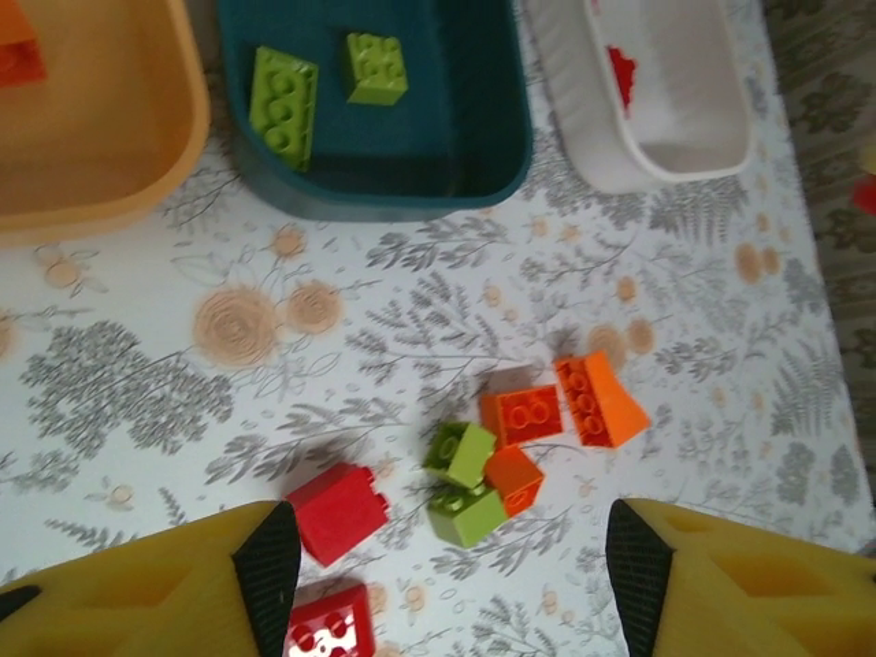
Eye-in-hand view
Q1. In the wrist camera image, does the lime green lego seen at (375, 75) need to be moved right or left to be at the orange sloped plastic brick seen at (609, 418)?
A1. right

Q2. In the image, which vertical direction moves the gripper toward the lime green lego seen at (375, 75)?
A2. up

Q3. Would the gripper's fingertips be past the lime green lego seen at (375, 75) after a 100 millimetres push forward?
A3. No

